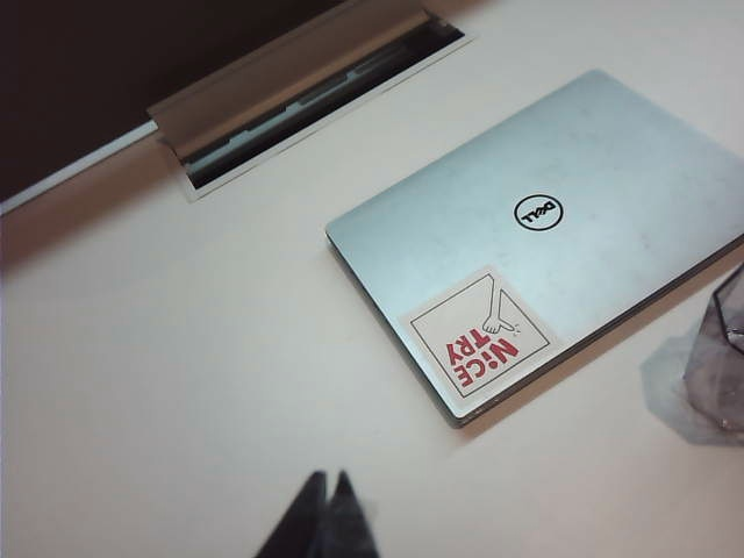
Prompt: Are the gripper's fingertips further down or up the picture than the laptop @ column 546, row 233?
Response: down

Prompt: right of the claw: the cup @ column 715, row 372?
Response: yes

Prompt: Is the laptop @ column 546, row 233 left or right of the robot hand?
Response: right

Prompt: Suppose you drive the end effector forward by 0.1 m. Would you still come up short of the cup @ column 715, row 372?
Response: yes

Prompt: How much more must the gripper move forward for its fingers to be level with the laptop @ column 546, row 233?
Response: around 345 mm

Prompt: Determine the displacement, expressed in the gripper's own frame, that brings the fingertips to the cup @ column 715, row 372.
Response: right: 241 mm, down: 158 mm, forward: 232 mm

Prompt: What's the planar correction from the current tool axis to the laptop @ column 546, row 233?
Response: right: 145 mm, down: 101 mm

